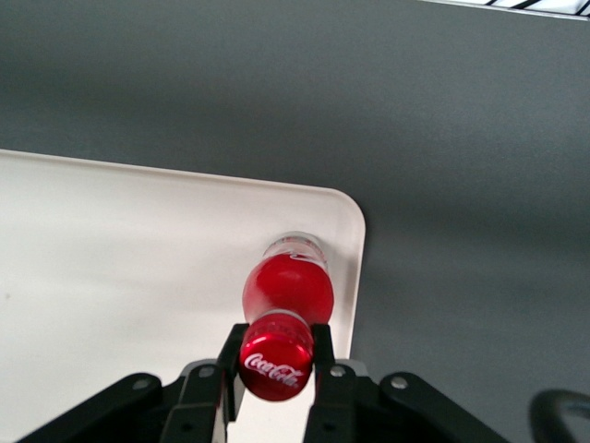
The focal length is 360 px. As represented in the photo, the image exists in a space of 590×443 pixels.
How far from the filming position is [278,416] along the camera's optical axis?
12.38 inches

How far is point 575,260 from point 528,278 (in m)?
0.05

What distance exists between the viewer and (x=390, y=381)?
104 mm

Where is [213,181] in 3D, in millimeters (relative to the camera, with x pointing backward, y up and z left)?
(-316, 36, 72)

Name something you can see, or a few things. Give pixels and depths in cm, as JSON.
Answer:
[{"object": "bottle", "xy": [286, 288], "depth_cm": 16.4}]

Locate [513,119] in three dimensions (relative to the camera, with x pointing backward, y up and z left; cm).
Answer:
(-31.7, 9.2, -19.8)

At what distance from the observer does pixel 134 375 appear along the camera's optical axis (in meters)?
0.11

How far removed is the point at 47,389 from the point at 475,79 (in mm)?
474

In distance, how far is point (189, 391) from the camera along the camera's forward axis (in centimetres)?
9.9

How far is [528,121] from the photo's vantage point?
0.32 m

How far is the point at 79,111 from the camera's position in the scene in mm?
317

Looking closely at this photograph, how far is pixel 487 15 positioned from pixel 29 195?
0.44 metres

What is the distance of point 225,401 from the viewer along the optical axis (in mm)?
112

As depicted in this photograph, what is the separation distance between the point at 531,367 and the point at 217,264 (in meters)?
0.30

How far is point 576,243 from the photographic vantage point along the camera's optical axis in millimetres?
315
